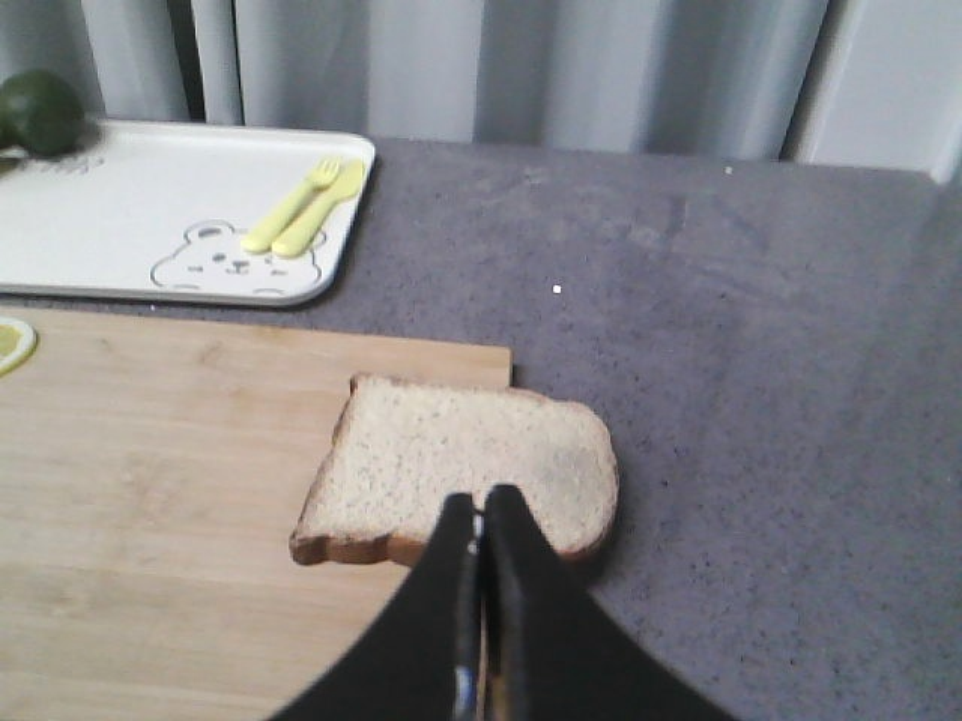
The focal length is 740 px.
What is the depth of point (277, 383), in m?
0.41
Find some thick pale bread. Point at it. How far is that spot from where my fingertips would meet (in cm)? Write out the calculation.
Where the fingertips would meet: at (495, 546), depth ≈ 11.7 cm
Thick pale bread: at (415, 443), depth ≈ 35.7 cm
Forward = object depth − fingertip depth = 35.7 − 11.7 = 24.0 cm
Right of the fingertips ≈ -3.2 cm
Down from the fingertips ≈ 1.7 cm
Distance = √(forward² + right² + down²) = √(24.0² + (-3.2)² + 1.7²) = 24.3 cm
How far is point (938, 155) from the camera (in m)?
0.69
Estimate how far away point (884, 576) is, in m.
0.35
